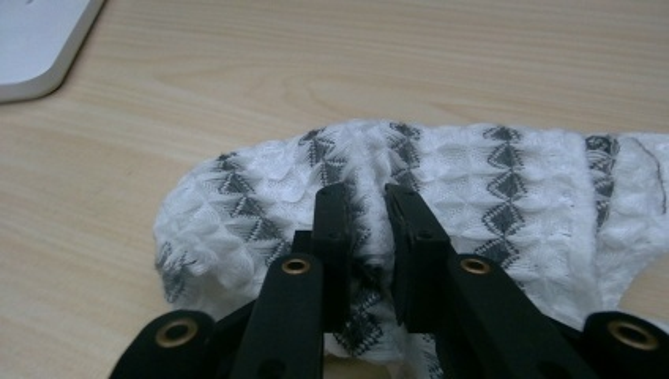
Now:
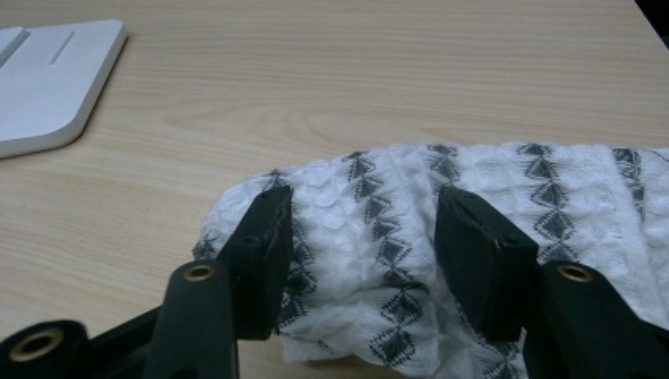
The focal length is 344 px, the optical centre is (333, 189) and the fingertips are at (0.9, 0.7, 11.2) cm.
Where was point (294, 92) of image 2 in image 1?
[296, 54]
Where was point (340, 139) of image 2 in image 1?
[343, 110]
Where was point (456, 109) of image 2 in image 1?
[472, 85]
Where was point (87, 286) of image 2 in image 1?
[60, 254]
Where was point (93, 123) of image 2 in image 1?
[75, 74]
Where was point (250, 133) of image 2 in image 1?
[246, 96]
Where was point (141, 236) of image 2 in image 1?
[121, 202]
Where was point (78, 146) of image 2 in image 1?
[56, 98]
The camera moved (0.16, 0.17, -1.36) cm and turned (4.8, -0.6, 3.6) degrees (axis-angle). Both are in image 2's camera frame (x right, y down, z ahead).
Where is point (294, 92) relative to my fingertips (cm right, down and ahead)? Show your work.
Match in image 1: (296, 54)
Lens distortion: small
With the camera's turn undone = (296, 54) rotated by (-4.8, 0.6, -3.6) degrees = (293, 89)
Shift in y = 89 − 92 = -3 px, too small to triangulate
Depth ≈ 22.7 cm
Right of the camera = (x − centre x) × depth ÷ focal length = (294 − 333) × 22.7 ÷ 344 = -2.6 cm
Down from the camera = (y − centre y) × depth ÷ focal length = (92 − 189) × 22.7 ÷ 344 = -6.4 cm
From the fingertips = (right, down, depth) − fingertips = (-2.6, -6.4, 22.7) − (0.9, 0.7, 11.2) = (-3.5, -7.1, 11.5) cm
Between the fingers? no
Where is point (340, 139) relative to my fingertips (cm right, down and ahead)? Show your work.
Match in image 1: (343, 110)
Lens distortion: small
With the camera's turn undone = (343, 110) rotated by (-4.8, 0.6, -3.6) degrees = (342, 139)
Shift in x = 342 − 340 = 2 px, too small to triangulate
Depth ≈ 19.2 cm
Right of the camera = (x − centre x) × depth ÷ focal length = (340 − 333) × 19.2 ÷ 344 = 0.4 cm
Down from the camera = (y − centre y) × depth ÷ focal length = (139 − 189) × 19.2 ÷ 344 = -2.8 cm
From the fingertips = (right, down, depth) − fingertips = (0.4, -2.8, 19.2) − (0.9, 0.7, 11.2) = (-0.5, -3.5, 8.0) cm
Between the fingers? no
